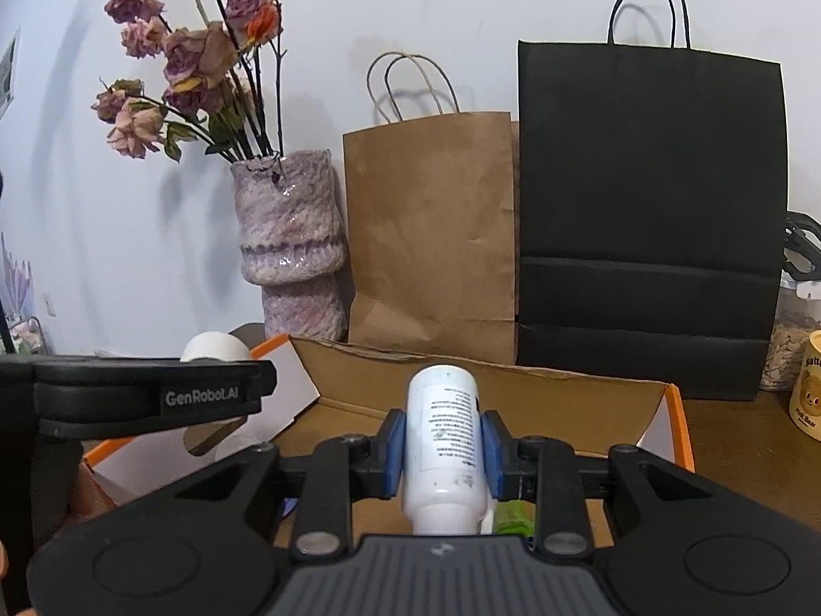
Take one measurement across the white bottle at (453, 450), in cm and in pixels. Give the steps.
True size ≈ 2.2 cm
Edges: (405, 450), (481, 450)
Size in pixels = 481 − 405 = 76 px
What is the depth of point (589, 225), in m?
0.344
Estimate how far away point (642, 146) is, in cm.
30.7
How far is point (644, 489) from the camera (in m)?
0.070
